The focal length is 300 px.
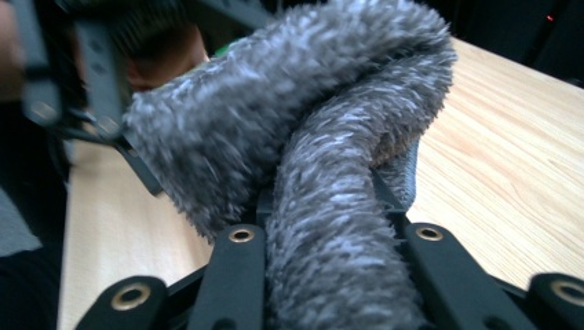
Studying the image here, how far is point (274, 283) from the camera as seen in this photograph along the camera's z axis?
6.6cm

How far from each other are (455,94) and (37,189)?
0.550m

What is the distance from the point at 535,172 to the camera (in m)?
0.277

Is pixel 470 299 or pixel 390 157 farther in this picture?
pixel 390 157

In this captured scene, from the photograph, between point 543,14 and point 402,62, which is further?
point 543,14

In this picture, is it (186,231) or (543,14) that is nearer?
(186,231)

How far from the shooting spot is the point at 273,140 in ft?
0.298

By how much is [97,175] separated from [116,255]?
0.315 feet

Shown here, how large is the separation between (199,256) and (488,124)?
0.330 metres

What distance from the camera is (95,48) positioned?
131mm

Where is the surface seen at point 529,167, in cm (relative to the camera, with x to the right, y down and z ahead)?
(22.6, 0.2, 28.2)

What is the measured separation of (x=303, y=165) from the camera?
8.2 cm

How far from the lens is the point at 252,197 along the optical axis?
0.313 feet

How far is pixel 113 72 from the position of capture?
0.432 feet

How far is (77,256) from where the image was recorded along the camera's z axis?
0.697ft

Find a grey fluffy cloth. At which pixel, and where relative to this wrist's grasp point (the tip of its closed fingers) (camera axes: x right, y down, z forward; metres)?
[310,150], offset (-0.004, -0.011, -0.029)

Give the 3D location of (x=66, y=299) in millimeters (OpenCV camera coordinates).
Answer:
(-144, 86, 190)

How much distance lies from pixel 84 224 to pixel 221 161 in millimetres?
206
